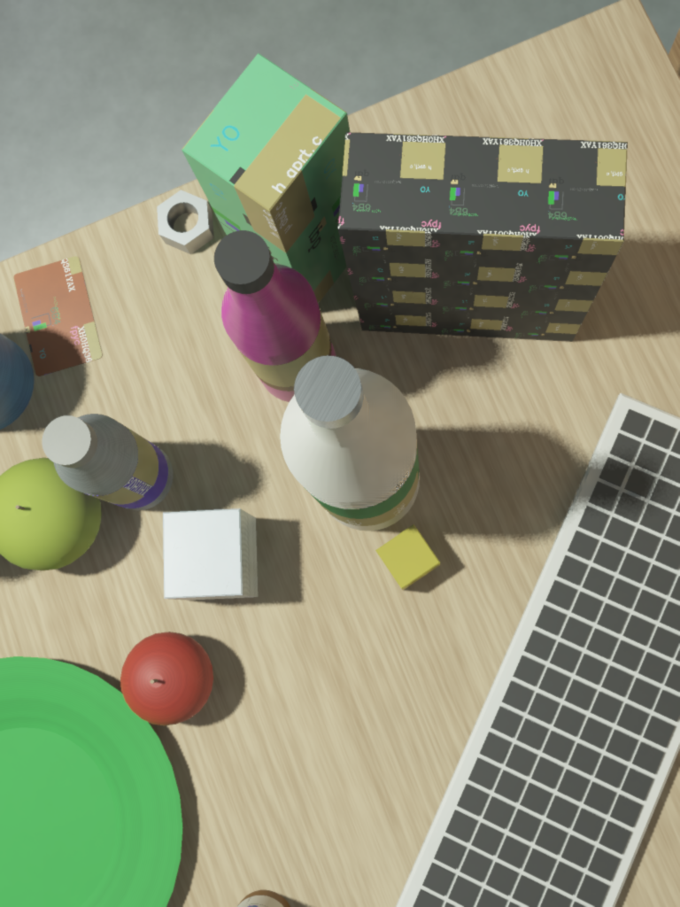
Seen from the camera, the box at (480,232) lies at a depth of 56.0 cm.
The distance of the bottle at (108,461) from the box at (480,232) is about 26.7 cm.
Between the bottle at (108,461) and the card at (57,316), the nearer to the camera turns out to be the bottle.
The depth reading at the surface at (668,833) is 69.4 cm.
